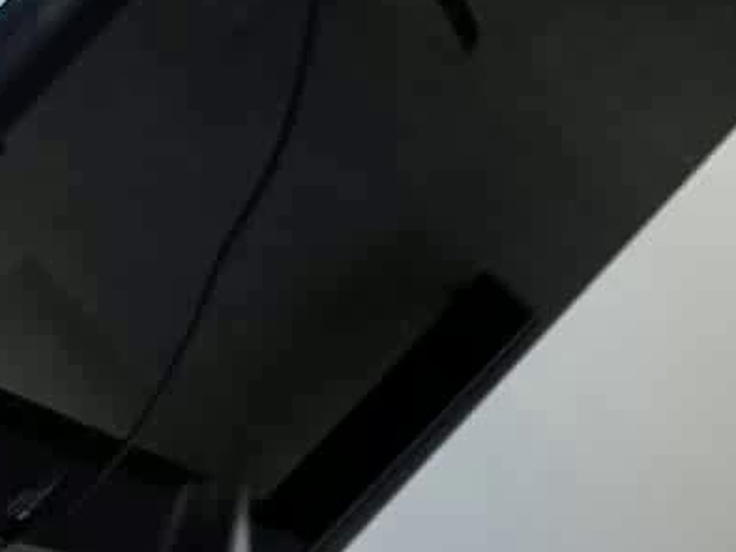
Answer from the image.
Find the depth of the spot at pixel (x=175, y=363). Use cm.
138.9 cm.

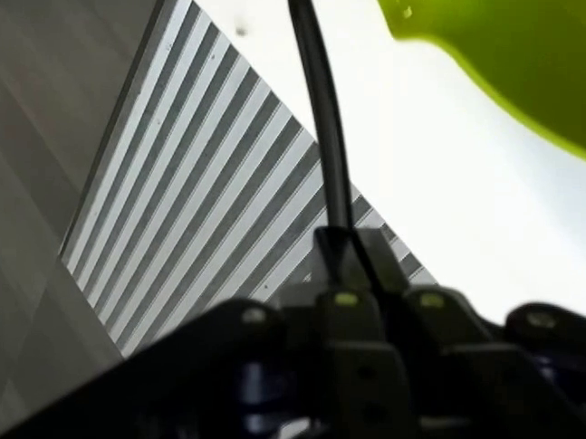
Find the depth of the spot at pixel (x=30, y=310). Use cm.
264.6 cm.

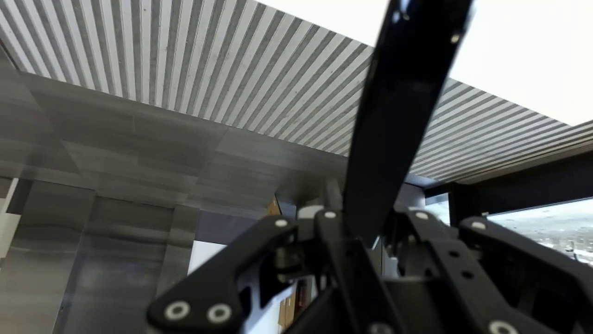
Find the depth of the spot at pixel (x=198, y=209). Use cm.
484.9 cm.

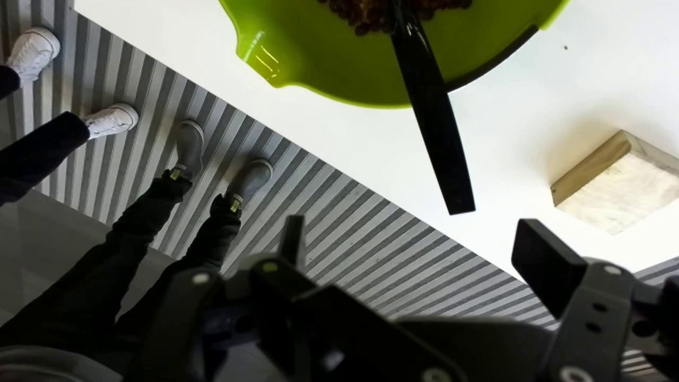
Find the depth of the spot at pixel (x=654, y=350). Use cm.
11.4 cm.

